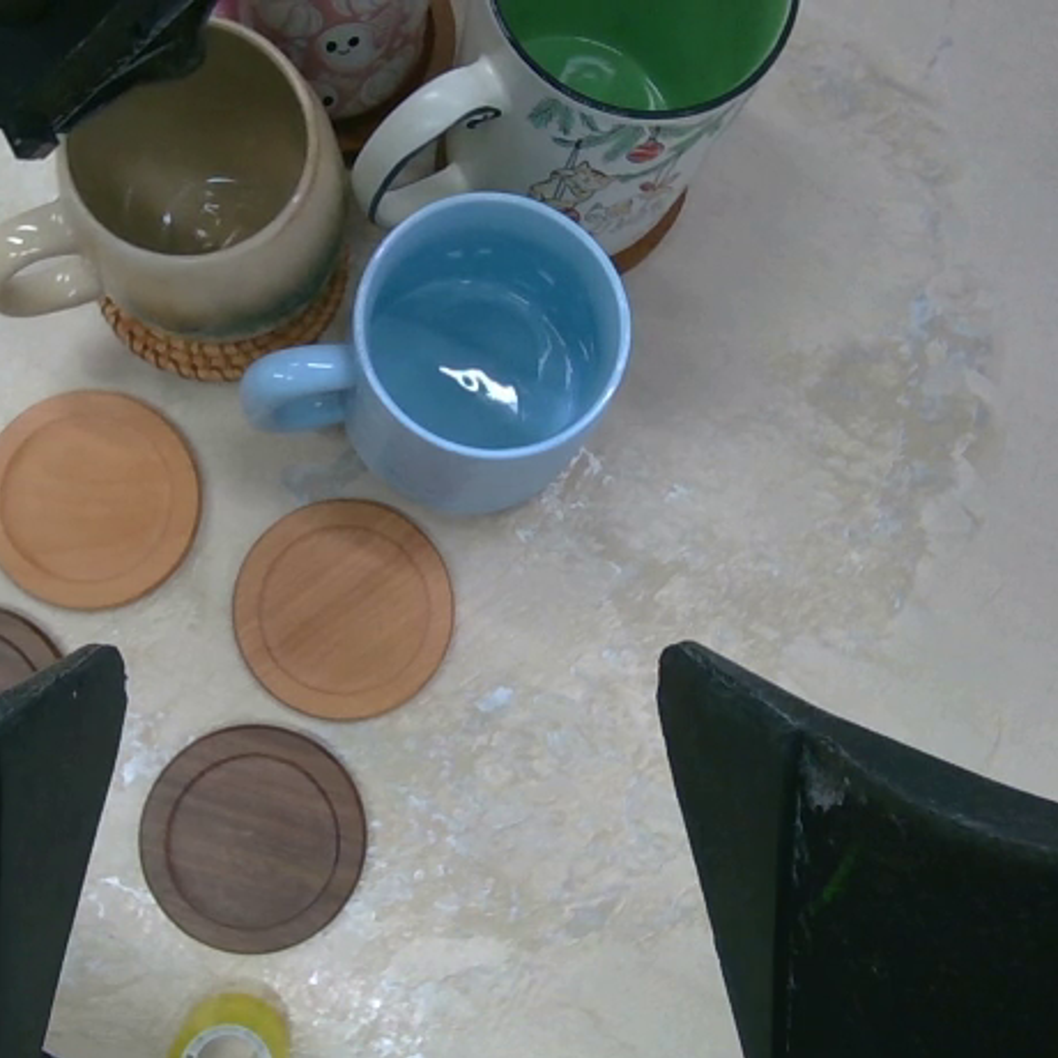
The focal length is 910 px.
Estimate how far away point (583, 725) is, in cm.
37.6
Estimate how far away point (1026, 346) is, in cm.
40.3
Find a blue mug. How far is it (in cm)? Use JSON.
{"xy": [481, 366], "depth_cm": 37.8}
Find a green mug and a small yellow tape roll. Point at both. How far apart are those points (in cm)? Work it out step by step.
Green mug: at (578, 104), depth ≈ 27.1 cm
Small yellow tape roll: at (231, 1047), depth ≈ 35.1 cm
Difference across the image ≈ 35.0 cm
Depth difference = 35.1 - 27.1 = 8.0 cm
Straight-line distance = √(difference across the image² + depth difference²) = √(35.0² + 8.0²) = 35.9 cm
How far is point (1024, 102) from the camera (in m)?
0.413
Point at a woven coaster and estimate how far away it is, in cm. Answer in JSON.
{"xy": [215, 362], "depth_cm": 37.7}
